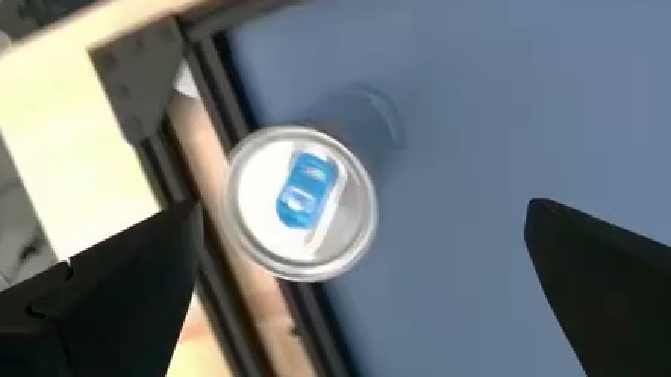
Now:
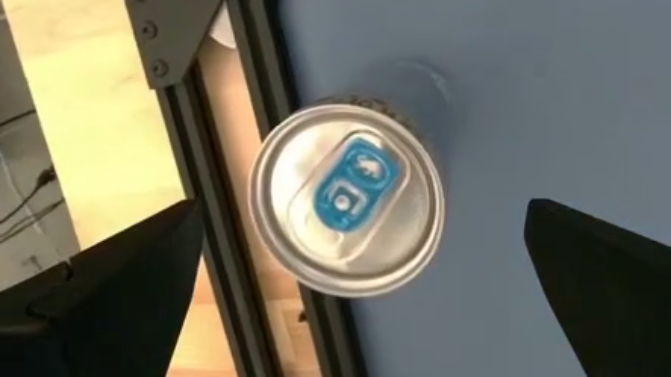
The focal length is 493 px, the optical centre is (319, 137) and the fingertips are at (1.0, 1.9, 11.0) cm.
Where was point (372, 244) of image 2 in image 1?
[324, 237]
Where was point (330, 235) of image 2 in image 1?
[290, 233]
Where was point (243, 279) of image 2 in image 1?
[234, 305]
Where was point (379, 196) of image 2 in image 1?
[324, 196]
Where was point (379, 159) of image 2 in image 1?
[321, 167]
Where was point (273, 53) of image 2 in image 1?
[233, 98]
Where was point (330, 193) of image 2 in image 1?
[287, 198]
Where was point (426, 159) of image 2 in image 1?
[357, 164]
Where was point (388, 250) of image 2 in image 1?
[341, 241]
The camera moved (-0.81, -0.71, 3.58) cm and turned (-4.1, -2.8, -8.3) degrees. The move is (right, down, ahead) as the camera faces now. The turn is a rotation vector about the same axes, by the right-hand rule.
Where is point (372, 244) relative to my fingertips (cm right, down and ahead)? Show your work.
Match in image 1: (324, 237)
Lens distortion: small
With the camera's turn undone = (324, 237) rotated by (4.1, 2.8, 8.3) degrees = (336, 202)
Shift in y = 202 − 244 = -42 px
Pixels from centre = 202 − 137 = 65 px
Depth = (focal length × move down − pixels from centre × move ahead) ÷ shift = (493 × (-0.71) − 65 × 3.58) ÷ (-42) = (-350.03 − 232.7) ÷ (-42) = -582.73 ÷ (-42) = 13.9 cm
Right of the camera = (x − centre x) × depth ÷ focal length = (372 − 319) × 13.9 ÷ 493 = 1.5 cm
Down from the camera = (y − centre y) × depth ÷ focal length = (244 − 137) × 13.9 ÷ 493 = 3.0 cm
From the fingertips = (right, down, depth) − fingertips = (1.5, 3.0, 13.9) − (1.0, 1.9, 11.0) = (0.5, 1.1, 2.9) cm
Is that point where the fingertips would close? no
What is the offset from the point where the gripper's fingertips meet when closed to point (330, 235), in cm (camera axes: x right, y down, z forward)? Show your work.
Match in image 1: (290, 233)
Lens distortion: small
With the camera's turn undone = (290, 233) rotated by (4.1, 2.8, 8.3) degrees = (303, 193)
Shift in y = 193 − 235 = -42 px
Pixels from centre = 193 − 137 = 56 px
Depth = (focal length × move down − pixels from centre × move ahead) ÷ shift = (493 × (-0.71) − 56 × 3.58) ÷ (-42) = (-350.03 − 200.48) ÷ (-42) = -550.51 ÷ (-42) = 13.1 cm
Right of the camera = (x − centre x) × depth ÷ focal length = (330 − 319) × 13.1 ÷ 493 = 0.3 cm
Down from the camera = (y − centre y) × depth ÷ focal length = (235 − 137) × 13.1 ÷ 493 = 2.6 cm
From the fingertips = (right, down, depth) − fingertips = (0.3, 2.6, 13.1) − (1.0, 1.9, 11.0) = (-0.7, 0.7, 2.1) cm
Is that point where the fingertips would close? no
